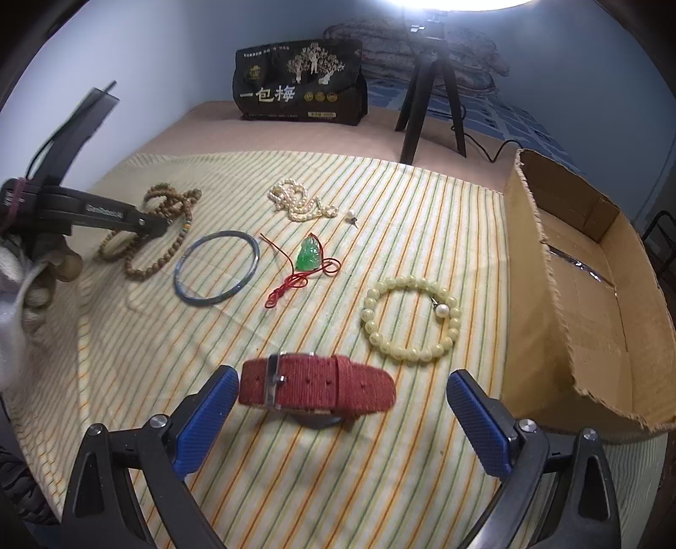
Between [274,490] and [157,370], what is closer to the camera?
[274,490]

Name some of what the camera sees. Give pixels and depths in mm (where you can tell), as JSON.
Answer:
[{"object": "black bag", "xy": [300, 89], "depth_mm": 318}, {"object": "necklace", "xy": [148, 262]}, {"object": "pearl strand", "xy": [298, 203]}, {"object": "pale bead bracelet", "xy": [410, 323]}, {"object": "red watch", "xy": [317, 387], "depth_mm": 80}, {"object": "open cardboard box", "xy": [532, 296], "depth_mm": 110}]

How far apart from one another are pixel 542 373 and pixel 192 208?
295 millimetres

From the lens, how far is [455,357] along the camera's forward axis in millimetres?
137

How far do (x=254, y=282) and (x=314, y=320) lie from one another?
5.0cm

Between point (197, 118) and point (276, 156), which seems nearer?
point (276, 156)

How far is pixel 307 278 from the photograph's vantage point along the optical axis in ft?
0.554

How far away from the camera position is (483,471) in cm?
9.9

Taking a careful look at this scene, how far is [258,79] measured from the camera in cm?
31.7

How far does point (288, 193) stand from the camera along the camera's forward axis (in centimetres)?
22.3

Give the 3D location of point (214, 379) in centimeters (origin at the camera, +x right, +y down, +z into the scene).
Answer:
(-4.9, 3.3, 8.9)

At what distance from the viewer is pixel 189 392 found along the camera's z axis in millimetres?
123

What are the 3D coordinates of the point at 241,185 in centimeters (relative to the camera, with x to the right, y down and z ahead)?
(-10.2, -11.2, 23.8)

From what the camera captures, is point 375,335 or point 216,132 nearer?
point 375,335

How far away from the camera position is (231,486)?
9.7cm

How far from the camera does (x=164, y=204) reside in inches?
8.78

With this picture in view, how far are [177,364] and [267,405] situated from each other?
9.2 cm

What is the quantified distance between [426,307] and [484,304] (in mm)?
43
